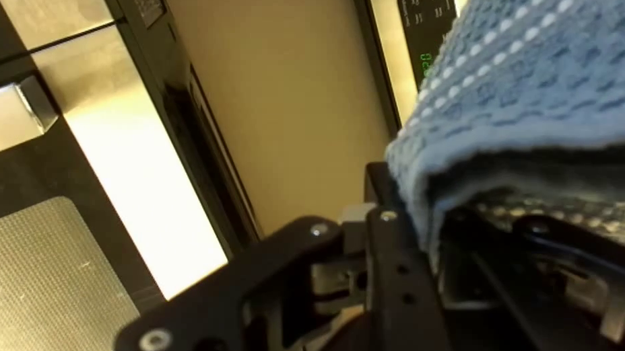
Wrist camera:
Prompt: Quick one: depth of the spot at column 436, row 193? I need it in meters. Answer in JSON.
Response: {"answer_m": 0.13}

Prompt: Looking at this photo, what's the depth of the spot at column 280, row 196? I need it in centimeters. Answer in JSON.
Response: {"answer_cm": 83}

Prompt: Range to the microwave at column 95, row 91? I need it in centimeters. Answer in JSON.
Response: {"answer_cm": 34}

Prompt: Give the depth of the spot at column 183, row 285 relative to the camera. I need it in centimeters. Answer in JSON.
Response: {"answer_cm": 41}

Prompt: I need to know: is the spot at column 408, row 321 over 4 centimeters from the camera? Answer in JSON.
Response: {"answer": true}

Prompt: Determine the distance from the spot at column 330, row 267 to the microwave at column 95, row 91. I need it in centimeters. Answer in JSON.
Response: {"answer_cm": 28}

